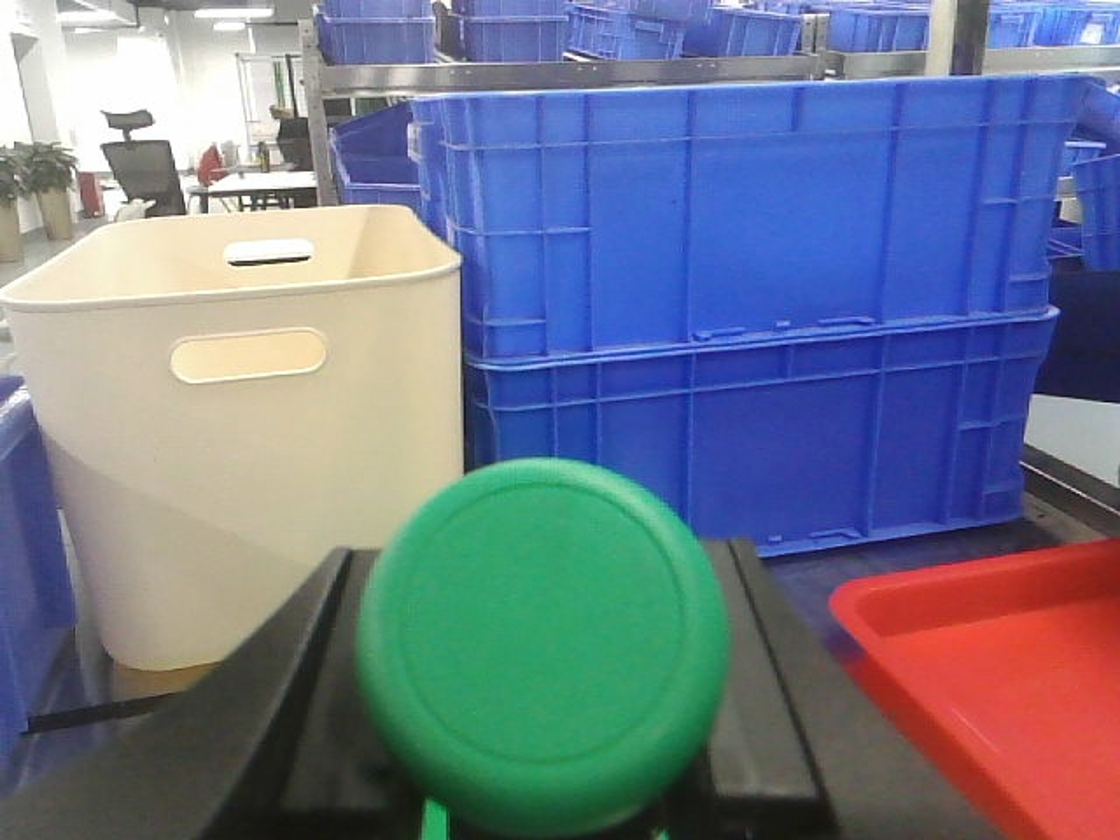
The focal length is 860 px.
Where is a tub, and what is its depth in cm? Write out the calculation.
Position in the image: (226, 473)
Endpoints: (55, 476), (459, 350)
Apparent span = sqrt((459 - 55)^2 + (476 - 350)^2) = 423 px
Real span ≈ 22.8 cm
Depth = focal length * real span / apparent span = 860 * 22.8 / 423 = 46.4 cm
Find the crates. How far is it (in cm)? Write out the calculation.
Position in the image: (753, 298)
Endpoints: (450, 228), (1052, 201)
Apparent span = sqrt((1052 - 450)^2 + (228 - 201)^2) = 603 px
Real span ≈ 40.2 cm
Depth = focal length * real span / apparent span = 860 * 40.2 / 603 = 57.3 cm
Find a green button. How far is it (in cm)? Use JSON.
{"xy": [545, 639], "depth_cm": 7.8}
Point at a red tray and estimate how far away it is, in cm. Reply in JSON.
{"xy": [1005, 674], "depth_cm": 48.8}
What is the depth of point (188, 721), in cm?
7.7
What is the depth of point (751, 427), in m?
0.585
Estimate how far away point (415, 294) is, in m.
0.476
